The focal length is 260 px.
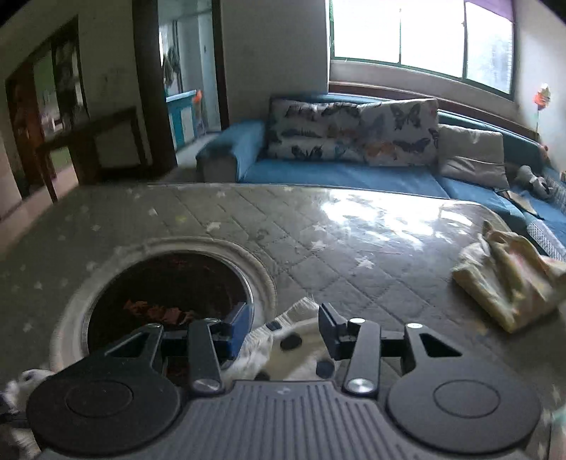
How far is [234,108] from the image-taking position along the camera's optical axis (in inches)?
71.49

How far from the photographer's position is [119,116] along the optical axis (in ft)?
5.88

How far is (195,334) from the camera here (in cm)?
8.4

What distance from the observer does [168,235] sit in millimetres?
424

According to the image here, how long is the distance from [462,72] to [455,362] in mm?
2958

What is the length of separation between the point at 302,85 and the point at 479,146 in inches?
51.94

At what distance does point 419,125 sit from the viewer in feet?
4.62

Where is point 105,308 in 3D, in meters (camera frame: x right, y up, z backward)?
(-0.246, -0.089, -0.298)

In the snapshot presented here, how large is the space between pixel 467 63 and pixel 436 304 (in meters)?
2.82

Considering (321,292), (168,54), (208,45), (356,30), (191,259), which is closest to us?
(321,292)

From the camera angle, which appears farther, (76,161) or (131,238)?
(76,161)

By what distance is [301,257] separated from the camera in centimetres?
37.1

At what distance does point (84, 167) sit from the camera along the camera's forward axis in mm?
2287

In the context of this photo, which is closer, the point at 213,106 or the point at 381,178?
the point at 381,178

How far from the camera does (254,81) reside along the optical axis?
5.448 feet

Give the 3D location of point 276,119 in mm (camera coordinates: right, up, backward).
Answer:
(-44, 822, -1595)

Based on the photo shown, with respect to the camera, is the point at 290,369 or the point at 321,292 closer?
the point at 290,369

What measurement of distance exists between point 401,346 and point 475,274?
1.004 ft

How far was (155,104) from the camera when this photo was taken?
1.98 metres

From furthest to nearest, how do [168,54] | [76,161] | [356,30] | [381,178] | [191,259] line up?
[168,54] → [76,161] → [356,30] → [381,178] → [191,259]

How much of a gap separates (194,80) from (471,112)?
12.300 ft

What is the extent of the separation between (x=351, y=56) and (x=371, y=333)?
2661mm

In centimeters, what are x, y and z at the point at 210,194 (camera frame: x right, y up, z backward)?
(-15.2, 10.6, -53.3)
